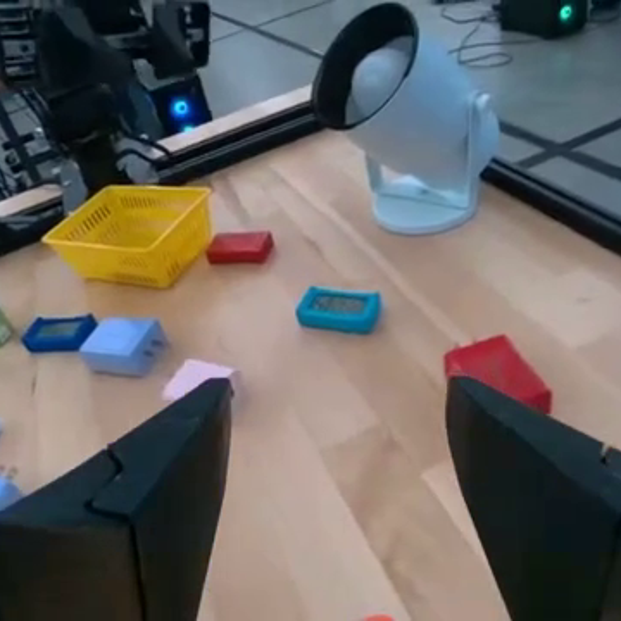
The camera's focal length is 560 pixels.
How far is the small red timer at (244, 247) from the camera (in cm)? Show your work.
Actual span ≈ 6.6 cm
Endpoints: (209, 247), (271, 247)
Span in the image = 271 − 209 = 62 px
Distance from the camera = focal length × actual span ÷ span in the image = 560 × 6.6 ÷ 62 = 59.6 cm
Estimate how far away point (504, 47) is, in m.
3.216
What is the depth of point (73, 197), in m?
0.710
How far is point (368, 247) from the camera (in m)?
0.538
